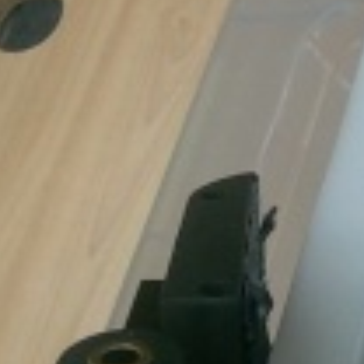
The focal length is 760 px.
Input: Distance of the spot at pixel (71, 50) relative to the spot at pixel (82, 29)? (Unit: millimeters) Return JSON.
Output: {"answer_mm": 14}
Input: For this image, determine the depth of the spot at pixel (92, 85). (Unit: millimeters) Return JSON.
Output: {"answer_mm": 429}
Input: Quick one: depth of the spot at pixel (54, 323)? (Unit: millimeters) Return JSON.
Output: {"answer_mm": 382}
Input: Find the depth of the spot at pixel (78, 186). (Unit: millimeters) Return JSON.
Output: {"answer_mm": 407}
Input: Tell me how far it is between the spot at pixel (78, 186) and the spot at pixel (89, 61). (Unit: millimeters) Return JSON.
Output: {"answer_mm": 74}
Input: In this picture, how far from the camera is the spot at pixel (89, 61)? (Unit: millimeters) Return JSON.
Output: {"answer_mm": 436}
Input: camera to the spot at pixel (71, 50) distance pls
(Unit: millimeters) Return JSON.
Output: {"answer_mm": 442}
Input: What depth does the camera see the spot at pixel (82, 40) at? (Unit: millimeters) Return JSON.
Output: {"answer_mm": 442}
